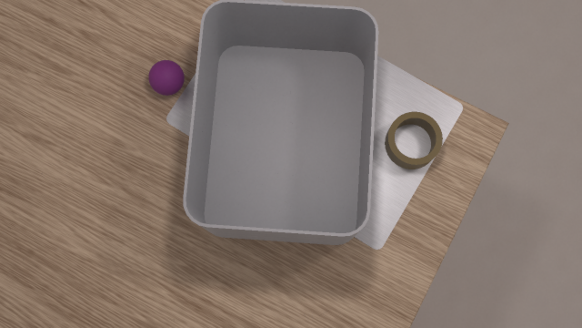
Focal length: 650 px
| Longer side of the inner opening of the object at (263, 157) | 36.9 cm |
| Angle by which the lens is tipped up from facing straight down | 11° |
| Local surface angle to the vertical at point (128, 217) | 90° |
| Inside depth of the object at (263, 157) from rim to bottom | 19.7 cm |
